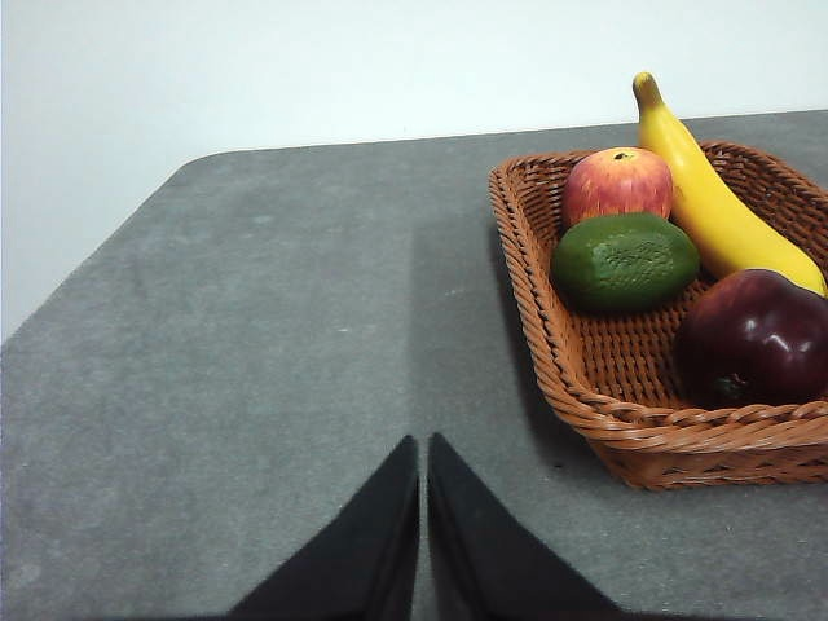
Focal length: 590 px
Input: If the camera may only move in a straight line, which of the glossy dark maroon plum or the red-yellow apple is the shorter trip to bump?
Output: The glossy dark maroon plum
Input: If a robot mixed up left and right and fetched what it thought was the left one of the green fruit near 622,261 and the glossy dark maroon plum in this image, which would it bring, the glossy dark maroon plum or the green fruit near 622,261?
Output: The glossy dark maroon plum
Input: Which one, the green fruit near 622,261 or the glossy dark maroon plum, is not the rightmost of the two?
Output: The green fruit
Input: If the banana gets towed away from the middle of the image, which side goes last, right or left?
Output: Left
